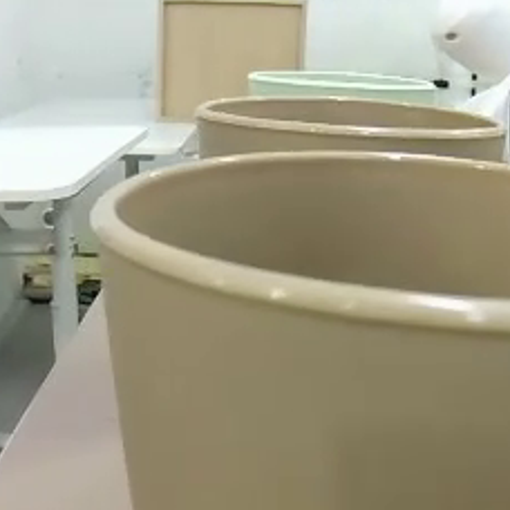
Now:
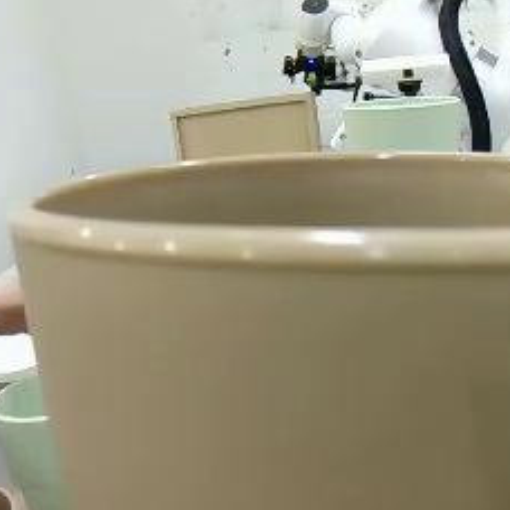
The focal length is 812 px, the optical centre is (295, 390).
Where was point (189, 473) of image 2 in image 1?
moved
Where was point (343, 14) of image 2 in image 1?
out of view
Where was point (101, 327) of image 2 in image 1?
moved
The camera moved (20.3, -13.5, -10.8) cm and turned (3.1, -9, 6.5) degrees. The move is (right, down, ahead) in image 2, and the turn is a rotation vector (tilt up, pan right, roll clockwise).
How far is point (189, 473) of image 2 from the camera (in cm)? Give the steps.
Match in image 1: it moved, so can't triangulate
Estimated depth: about 6.5 cm
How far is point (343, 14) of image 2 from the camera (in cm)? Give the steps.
Match in image 1: out of view, so can't triangulate
Estimated depth: about 170.4 cm
